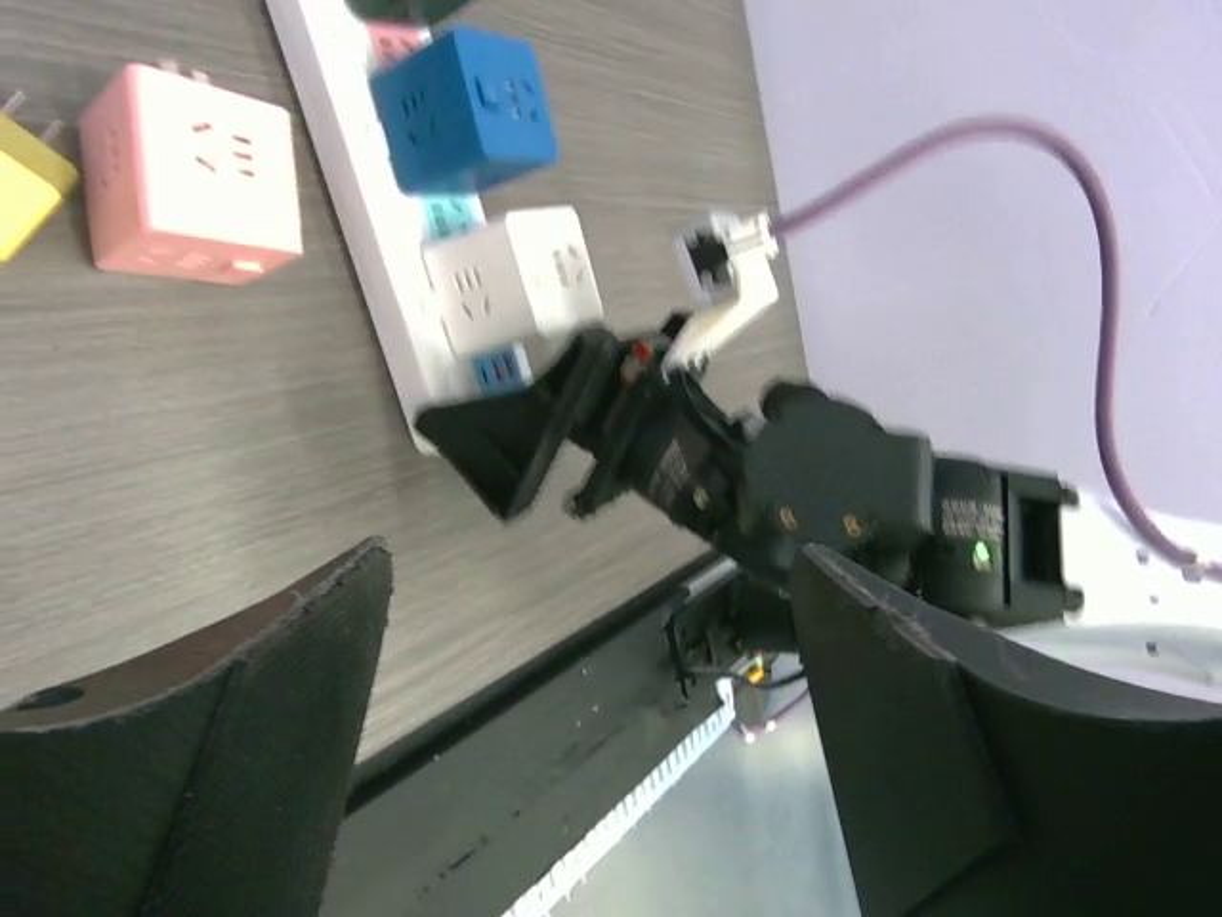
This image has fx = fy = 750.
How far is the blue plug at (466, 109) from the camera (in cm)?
36.1
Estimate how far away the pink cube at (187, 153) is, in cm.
29.0
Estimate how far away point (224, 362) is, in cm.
32.7
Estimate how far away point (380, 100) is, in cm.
35.6
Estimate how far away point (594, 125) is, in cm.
54.8
